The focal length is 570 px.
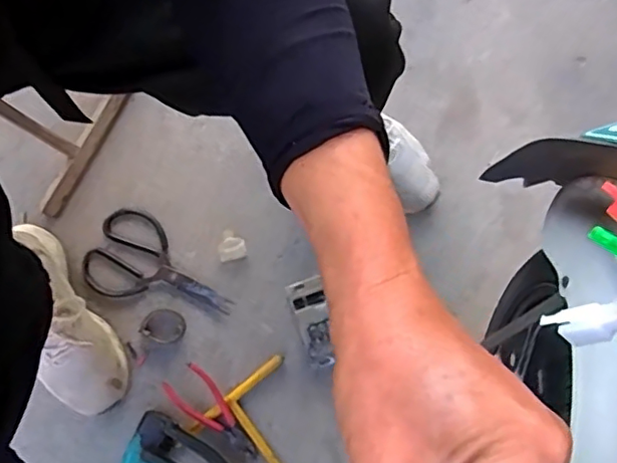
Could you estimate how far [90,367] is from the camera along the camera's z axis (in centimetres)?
74.1

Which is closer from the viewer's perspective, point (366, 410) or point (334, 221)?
point (366, 410)

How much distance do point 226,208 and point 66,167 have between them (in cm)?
22.9

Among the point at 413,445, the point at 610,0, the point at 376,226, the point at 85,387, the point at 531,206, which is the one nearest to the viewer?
the point at 413,445

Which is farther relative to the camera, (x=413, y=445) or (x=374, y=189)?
(x=374, y=189)

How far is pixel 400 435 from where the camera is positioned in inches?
7.85

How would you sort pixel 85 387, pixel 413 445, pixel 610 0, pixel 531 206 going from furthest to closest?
1. pixel 610 0
2. pixel 531 206
3. pixel 85 387
4. pixel 413 445

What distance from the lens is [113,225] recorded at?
811mm

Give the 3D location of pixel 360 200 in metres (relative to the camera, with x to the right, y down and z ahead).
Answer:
(0.022, -0.013, 0.241)

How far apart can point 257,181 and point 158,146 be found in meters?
0.15

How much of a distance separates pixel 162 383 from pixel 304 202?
58.0 centimetres

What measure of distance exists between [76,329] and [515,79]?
710 millimetres

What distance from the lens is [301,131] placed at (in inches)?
10.05

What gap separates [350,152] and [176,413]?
616mm

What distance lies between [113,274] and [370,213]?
63.8 centimetres

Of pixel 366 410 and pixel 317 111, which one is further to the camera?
pixel 317 111

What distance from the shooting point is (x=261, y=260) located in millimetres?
813

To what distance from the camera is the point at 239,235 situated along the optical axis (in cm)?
81.3

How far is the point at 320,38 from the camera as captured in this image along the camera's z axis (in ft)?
0.88

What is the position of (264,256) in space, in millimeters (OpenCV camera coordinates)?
(-62, 35, 815)

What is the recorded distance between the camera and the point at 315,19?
0.27 meters

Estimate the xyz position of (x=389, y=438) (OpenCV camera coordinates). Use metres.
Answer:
(0.028, 0.072, 0.200)

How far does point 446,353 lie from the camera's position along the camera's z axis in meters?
0.21
